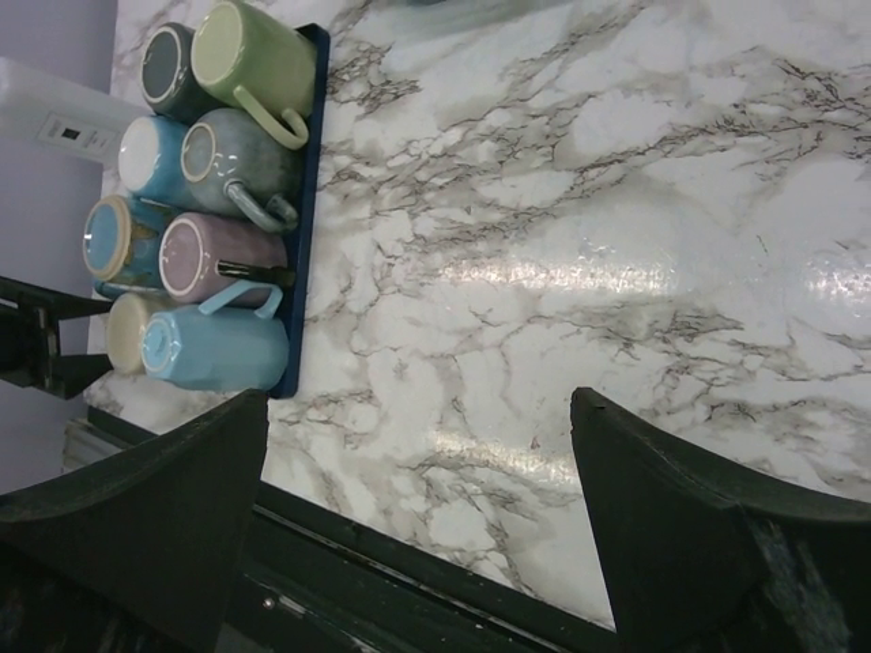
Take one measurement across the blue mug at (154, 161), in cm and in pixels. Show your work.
Real size ~ 8.2 cm
Endpoints: (146, 117), (163, 203)
Size in pixels = sqrt((163 - 146)**2 + (203 - 117)**2) = 88 px
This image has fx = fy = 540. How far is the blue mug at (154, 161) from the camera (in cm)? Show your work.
Distance from the camera = focal length * real size / size in pixels = 540 * 8.2 / 88 = 50.3 cm
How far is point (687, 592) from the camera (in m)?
0.078
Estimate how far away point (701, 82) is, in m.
0.327
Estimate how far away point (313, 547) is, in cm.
50.1
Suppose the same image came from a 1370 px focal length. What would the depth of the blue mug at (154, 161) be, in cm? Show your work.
Distance from the camera = focal length * real size / size in pixels = 1370 * 8.2 / 88 = 127.7 cm
